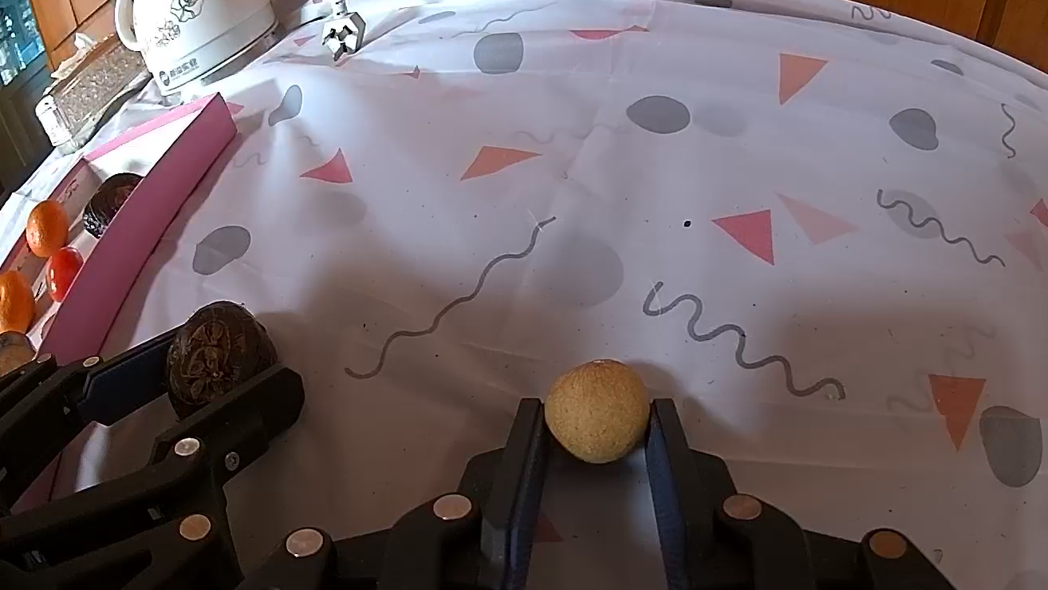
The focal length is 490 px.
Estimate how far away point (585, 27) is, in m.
0.294
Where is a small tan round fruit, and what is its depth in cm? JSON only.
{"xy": [595, 408], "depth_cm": 10.9}
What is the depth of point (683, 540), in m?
0.072
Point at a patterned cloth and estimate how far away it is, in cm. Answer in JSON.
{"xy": [914, 282], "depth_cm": 15.6}
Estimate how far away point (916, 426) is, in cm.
11.9
